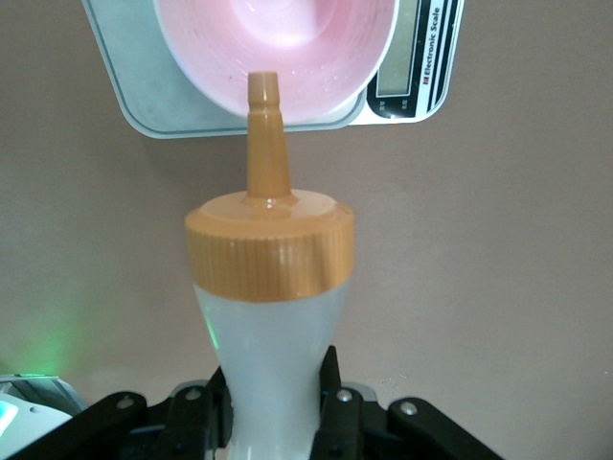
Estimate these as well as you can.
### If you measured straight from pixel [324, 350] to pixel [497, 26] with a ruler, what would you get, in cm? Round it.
The distance is about 23 centimeters.

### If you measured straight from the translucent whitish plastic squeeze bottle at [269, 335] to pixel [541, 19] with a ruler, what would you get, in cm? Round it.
The distance is about 25 centimeters.

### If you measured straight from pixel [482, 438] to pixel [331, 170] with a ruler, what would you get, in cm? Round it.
The distance is about 55 centimeters.

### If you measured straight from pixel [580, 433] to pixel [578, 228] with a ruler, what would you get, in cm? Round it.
The distance is about 45 centimeters.

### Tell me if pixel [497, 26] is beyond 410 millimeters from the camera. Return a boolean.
false

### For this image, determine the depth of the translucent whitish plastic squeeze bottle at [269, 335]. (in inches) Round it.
Its depth is about 4 inches.

